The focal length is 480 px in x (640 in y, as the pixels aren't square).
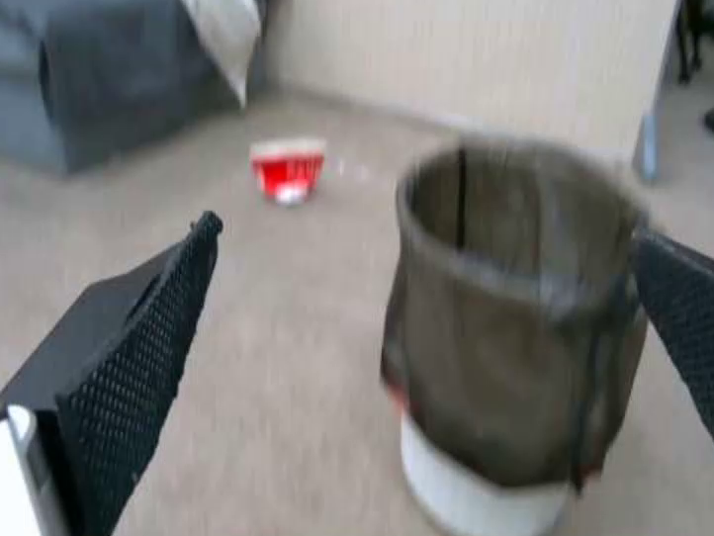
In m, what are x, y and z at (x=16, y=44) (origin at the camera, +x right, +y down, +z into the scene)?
(-0.633, -0.314, 0.930)

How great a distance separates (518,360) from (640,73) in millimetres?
1151

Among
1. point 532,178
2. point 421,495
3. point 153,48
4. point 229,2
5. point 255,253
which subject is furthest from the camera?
point 229,2

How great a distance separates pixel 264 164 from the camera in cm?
100.0

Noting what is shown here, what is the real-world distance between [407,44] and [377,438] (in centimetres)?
108.5

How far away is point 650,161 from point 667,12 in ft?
0.94

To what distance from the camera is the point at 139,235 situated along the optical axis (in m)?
0.89

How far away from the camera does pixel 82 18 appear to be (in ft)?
3.15

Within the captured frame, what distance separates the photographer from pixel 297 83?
5.251 feet

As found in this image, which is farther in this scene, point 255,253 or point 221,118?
point 221,118

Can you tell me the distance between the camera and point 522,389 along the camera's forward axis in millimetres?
384

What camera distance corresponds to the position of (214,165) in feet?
3.72

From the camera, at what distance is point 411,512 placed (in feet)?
1.65

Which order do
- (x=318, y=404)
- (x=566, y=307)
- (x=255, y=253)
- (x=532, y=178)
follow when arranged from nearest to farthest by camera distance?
(x=566, y=307) < (x=532, y=178) < (x=318, y=404) < (x=255, y=253)

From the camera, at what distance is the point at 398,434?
581 mm

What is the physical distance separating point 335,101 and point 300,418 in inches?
43.00

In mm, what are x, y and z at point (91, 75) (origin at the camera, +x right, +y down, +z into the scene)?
(-531, -290, 994)

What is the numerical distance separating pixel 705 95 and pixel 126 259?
2171mm

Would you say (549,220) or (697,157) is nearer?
(549,220)

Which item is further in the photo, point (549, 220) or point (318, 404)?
point (318, 404)

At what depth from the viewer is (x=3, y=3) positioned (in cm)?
92.6

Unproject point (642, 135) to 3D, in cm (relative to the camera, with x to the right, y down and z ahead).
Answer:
(77.0, -26.7, 124.4)

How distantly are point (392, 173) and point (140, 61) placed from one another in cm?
59.4
